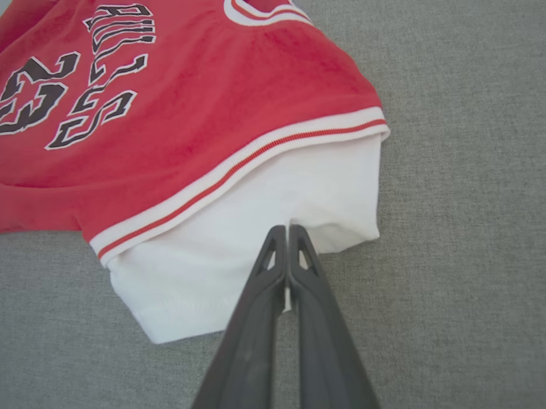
depth excess of the surface at <90, 96> over the surface at <267, 145> - 0.066 meters
camera depth of the surface at <33, 190> - 0.158 meters
viewer distance to the surface at <485, 264> - 0.111 meters
distance the surface at <90, 96> to the surface at <267, 145> - 0.146 meters
camera range to the surface at <416, 65> - 0.151 meters
3D dist the surface at <33, 190> to the surface at <416, 65> - 0.223 meters
the surface at <535, 186> / the surface at <485, 264> distance - 0.044 meters
the surface at <476, 316> depth from viewpoint - 0.107 meters
